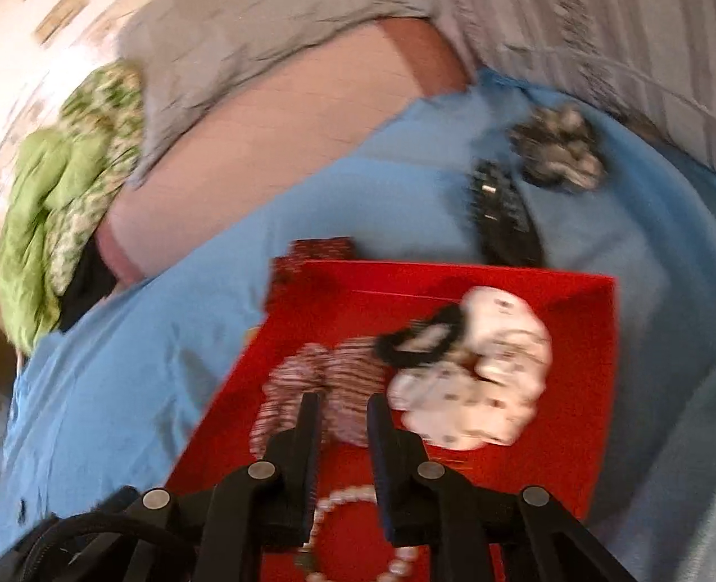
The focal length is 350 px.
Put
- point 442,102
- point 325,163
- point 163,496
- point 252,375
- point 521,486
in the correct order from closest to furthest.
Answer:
1. point 163,496
2. point 521,486
3. point 252,375
4. point 442,102
5. point 325,163

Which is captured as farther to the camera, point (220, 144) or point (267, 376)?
point (220, 144)

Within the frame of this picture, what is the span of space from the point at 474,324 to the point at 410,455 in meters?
0.104

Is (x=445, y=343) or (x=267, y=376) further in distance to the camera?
(x=267, y=376)

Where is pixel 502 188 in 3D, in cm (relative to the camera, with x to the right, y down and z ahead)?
(11.2, -8.0, 24.4)

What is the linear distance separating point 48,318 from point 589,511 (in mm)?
1036

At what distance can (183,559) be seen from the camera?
2.02 inches

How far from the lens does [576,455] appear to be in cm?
13.0

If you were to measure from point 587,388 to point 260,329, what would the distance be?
22.6 centimetres

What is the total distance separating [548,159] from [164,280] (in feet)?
1.947

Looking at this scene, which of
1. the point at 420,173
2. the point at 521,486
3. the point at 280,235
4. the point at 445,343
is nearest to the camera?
the point at 521,486

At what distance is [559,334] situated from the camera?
7.02 inches

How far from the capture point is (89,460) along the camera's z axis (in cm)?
31.3

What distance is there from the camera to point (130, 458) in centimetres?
28.4

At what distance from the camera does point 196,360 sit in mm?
340

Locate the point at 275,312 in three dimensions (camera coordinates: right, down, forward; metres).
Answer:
(-0.065, 0.017, 0.267)

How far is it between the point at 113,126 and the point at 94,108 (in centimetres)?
6.8

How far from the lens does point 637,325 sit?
0.160 m

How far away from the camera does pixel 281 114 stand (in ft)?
1.676

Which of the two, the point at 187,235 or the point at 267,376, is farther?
the point at 187,235

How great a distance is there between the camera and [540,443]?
145mm

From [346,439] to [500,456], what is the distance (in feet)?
0.287

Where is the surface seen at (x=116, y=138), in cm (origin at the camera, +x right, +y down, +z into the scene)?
(-44.2, -29.5, 47.8)
